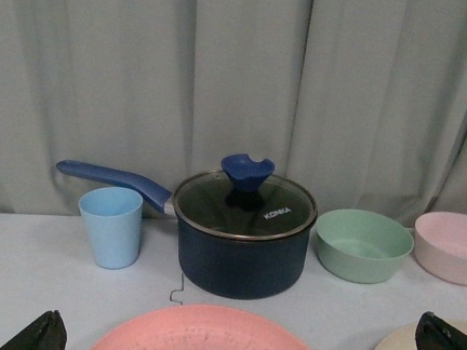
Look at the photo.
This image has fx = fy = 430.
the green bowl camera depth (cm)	59
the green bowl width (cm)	12
